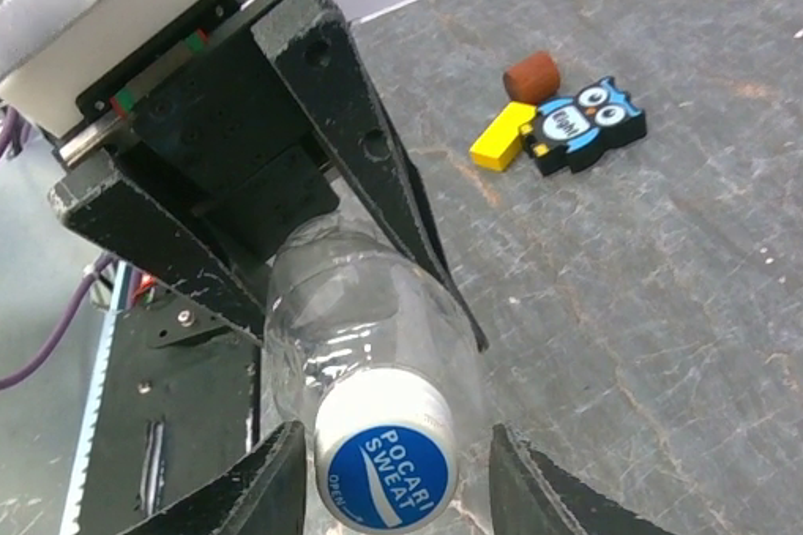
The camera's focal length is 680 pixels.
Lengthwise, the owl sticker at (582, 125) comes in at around 7.0 cm.
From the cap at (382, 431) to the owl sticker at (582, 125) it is 34.5 cm.
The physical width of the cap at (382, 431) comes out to 2.8 cm.
